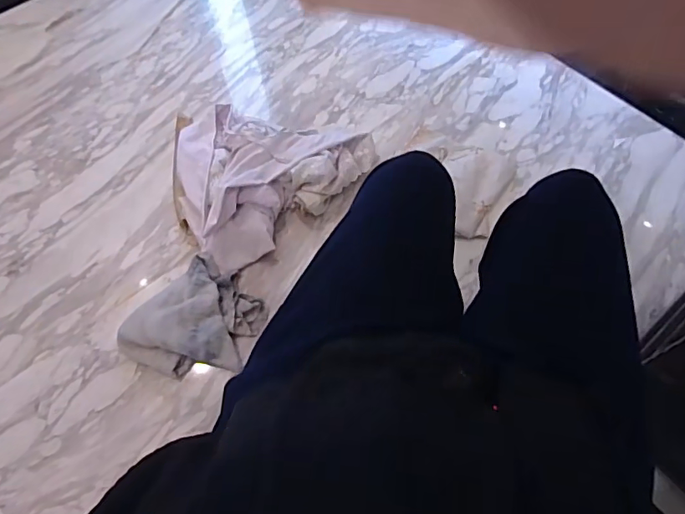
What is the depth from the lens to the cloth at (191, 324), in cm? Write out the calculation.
Edges: (208, 262), (136, 363)
Real size across the line of sight: about 28.6 cm
Size in the image = sqrt((208 - 136)^2 + (363 - 262)^2) = 124 px
Focal length: about 510 px
Depth = focal length * real size / size in the image = 510 * 28.6 / 124 = 117.6 cm
